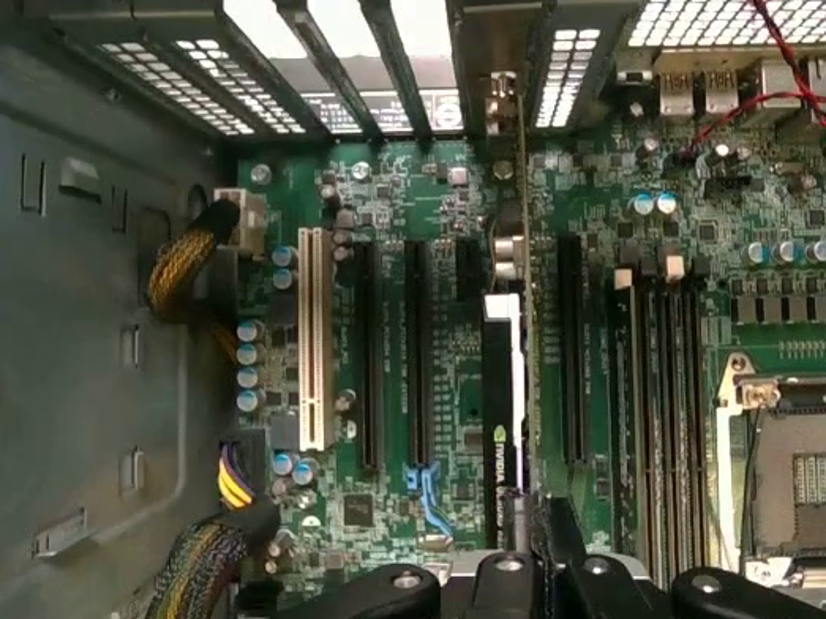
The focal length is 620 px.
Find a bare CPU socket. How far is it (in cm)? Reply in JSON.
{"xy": [815, 471], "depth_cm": 24.7}
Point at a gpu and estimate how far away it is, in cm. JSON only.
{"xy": [503, 390], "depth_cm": 18.6}
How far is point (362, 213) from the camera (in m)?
0.256
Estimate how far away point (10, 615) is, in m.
0.143
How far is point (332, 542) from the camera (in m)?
0.247
